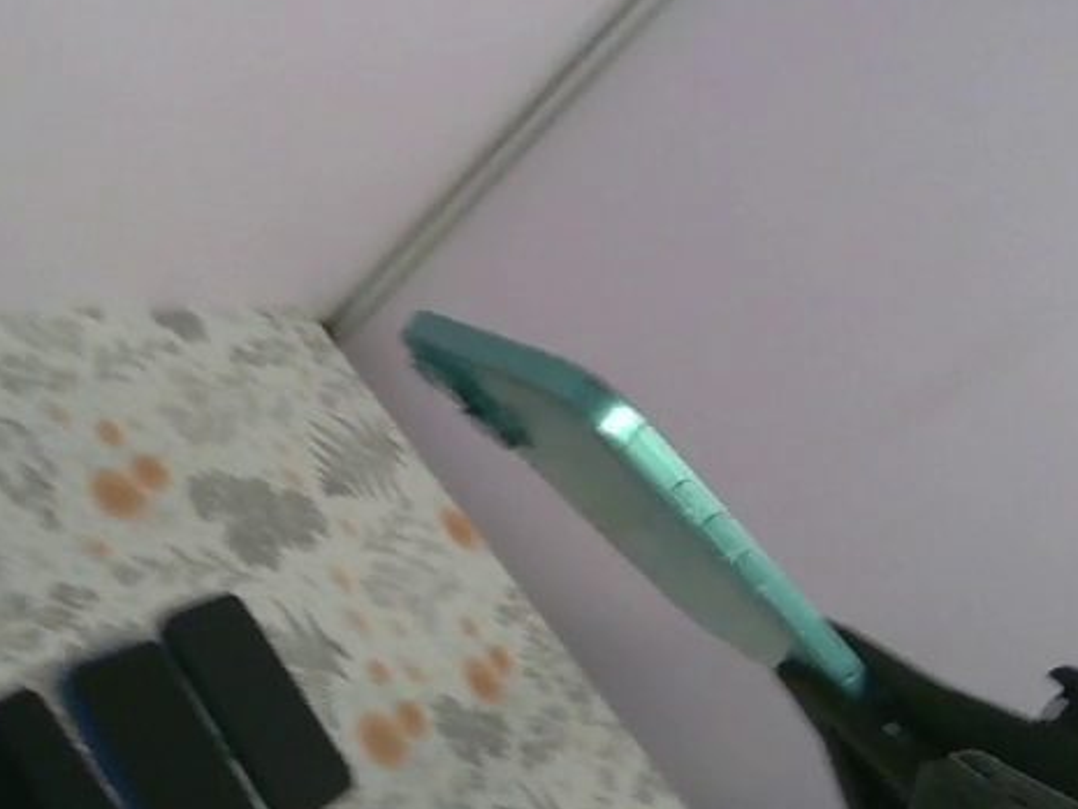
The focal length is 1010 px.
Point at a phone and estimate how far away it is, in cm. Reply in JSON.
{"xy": [638, 494], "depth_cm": 19.3}
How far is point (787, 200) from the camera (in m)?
0.843
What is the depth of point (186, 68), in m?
0.602
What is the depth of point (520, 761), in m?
0.764
